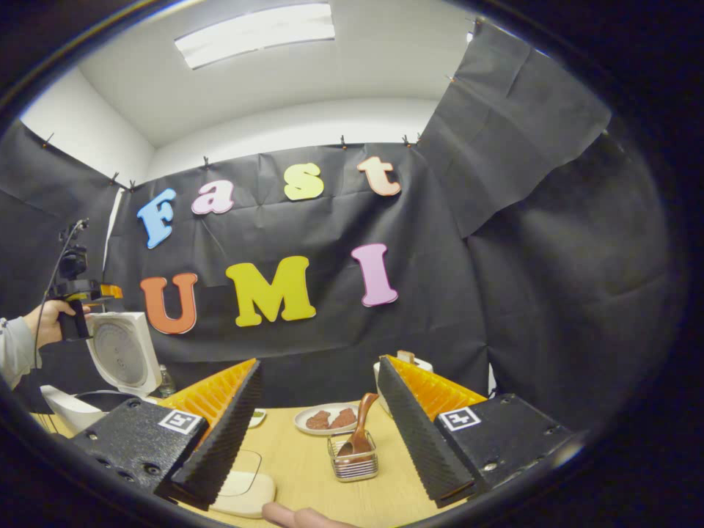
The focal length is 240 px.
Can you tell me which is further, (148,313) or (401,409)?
(148,313)

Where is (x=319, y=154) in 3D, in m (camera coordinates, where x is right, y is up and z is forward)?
(-0.166, 0.725, 1.231)

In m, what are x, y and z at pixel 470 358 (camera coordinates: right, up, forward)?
(0.573, -0.487, 0.920)

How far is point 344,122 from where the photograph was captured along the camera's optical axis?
5.138 ft

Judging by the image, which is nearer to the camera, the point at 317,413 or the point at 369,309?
the point at 317,413

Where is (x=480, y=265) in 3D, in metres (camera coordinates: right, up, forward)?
(0.599, -0.006, 0.975)

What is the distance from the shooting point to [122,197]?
79.7 cm

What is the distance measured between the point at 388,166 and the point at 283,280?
0.915 m

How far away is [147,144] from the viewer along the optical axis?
4.231ft

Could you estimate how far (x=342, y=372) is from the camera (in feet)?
2.998

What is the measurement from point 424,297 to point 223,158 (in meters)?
1.431

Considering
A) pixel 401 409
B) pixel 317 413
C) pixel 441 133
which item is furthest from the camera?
pixel 441 133

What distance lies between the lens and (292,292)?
977 mm

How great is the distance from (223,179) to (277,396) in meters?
1.254

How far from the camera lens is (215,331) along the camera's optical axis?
0.837 meters

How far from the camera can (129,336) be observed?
1.167 ft

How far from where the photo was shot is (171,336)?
0.749 meters

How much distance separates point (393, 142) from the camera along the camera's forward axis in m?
1.354

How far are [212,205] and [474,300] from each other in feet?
4.479

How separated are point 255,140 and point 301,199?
86.4 cm

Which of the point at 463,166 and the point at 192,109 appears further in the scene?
the point at 192,109

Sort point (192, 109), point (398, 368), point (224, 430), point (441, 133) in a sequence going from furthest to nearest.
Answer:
point (192, 109) → point (441, 133) → point (398, 368) → point (224, 430)

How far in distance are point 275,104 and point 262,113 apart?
0.640 ft
